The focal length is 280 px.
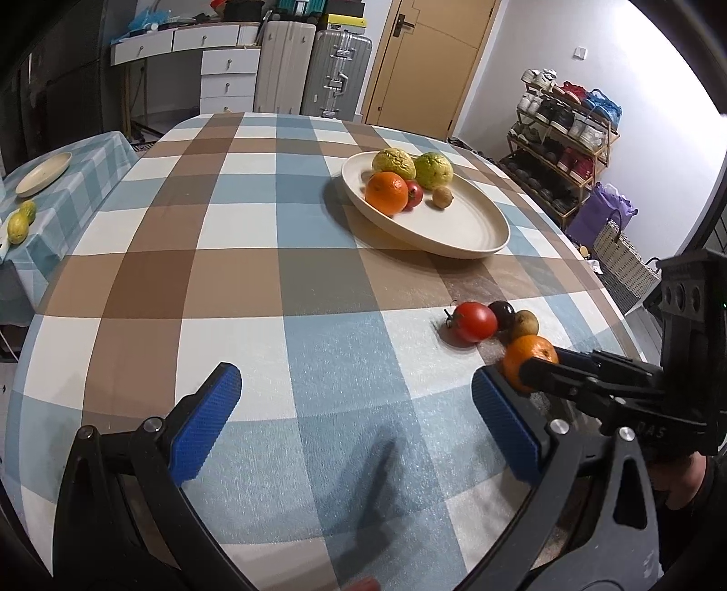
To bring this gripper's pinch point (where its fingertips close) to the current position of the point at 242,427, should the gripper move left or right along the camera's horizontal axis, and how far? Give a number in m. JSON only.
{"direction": "left", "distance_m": 0.057}

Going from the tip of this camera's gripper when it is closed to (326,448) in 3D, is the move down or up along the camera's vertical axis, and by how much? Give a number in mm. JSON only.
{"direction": "down", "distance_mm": 47}

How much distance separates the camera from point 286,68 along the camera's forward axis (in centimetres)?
122.3

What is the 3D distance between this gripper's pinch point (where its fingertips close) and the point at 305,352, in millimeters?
40

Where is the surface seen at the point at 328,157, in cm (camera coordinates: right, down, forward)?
(-3.8, -17.5, 35.3)

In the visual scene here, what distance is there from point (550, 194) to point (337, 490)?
180.2cm

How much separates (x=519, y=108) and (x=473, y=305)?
1870mm

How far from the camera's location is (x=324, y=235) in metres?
0.234

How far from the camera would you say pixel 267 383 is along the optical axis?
0.138m

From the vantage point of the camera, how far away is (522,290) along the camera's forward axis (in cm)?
25.3

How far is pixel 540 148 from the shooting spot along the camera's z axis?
1284 millimetres

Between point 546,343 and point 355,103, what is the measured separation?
1.805m

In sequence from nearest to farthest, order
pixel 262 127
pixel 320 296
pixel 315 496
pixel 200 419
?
1. pixel 200 419
2. pixel 315 496
3. pixel 320 296
4. pixel 262 127

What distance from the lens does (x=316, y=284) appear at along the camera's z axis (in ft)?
0.638

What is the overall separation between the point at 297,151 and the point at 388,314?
0.899 ft

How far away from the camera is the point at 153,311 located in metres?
0.145

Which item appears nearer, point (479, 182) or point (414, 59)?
point (479, 182)

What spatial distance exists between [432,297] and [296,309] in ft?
0.344

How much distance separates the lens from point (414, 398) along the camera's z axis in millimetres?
152

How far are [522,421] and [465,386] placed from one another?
99mm

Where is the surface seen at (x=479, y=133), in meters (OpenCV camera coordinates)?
(1.103, -1.356, 2.072)

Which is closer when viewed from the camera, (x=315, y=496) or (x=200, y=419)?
(x=200, y=419)

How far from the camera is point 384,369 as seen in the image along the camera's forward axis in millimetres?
161

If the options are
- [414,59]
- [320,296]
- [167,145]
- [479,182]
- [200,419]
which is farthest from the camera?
[414,59]

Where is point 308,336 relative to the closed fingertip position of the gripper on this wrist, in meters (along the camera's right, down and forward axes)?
(-0.029, -0.004, 0.035)

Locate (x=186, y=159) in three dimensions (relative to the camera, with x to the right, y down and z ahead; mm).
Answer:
(-217, -159, 280)

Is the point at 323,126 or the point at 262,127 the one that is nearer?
the point at 262,127
